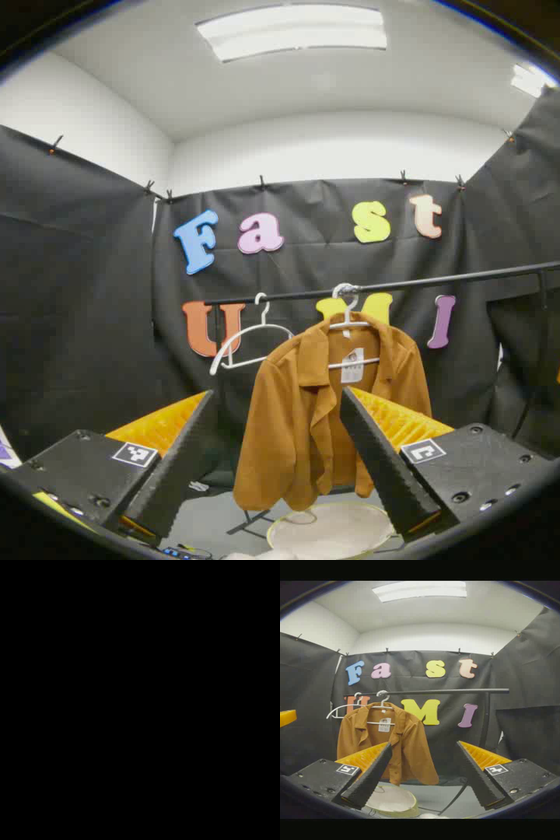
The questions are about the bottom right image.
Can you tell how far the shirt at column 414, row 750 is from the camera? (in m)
0.541 metres
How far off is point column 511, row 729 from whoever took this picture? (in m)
0.587 metres
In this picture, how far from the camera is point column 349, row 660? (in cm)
111.2 centimetres
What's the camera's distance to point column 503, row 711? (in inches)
27.5 inches
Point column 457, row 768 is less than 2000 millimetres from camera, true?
yep
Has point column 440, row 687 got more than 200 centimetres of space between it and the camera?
nope
